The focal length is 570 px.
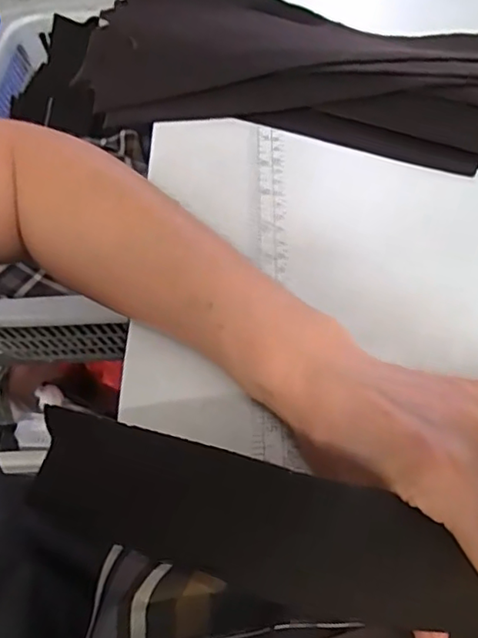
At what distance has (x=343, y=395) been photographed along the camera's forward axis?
0.227 meters

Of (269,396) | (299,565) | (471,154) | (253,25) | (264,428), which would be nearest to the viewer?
(299,565)

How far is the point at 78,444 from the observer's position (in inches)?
11.20

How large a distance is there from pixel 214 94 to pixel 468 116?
0.168m

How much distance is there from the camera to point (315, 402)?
23.2 cm

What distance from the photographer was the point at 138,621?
221mm

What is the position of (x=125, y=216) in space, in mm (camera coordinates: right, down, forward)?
(-54, -49, 294)

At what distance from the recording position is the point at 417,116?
359 mm

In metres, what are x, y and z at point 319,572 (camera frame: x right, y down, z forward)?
(0.031, 0.098, 0.211)

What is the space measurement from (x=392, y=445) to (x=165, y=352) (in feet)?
0.462

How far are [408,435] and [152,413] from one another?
133 mm

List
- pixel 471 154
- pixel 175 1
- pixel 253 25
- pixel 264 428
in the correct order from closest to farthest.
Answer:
pixel 264 428
pixel 471 154
pixel 253 25
pixel 175 1

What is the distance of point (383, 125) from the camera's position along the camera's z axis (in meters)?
0.367

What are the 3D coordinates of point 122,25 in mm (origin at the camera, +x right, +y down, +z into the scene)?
(-87, -222, 471)

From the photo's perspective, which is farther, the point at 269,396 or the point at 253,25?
the point at 253,25

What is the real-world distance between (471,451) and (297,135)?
0.255 metres

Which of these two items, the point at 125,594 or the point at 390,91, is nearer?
the point at 125,594

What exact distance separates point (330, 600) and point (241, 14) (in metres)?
0.407

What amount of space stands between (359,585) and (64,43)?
0.759 m

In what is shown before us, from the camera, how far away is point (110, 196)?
11.86 inches

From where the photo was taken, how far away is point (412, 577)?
20.5 centimetres

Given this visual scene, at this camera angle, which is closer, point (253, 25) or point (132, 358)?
point (132, 358)

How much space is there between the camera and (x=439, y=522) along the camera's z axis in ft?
0.658
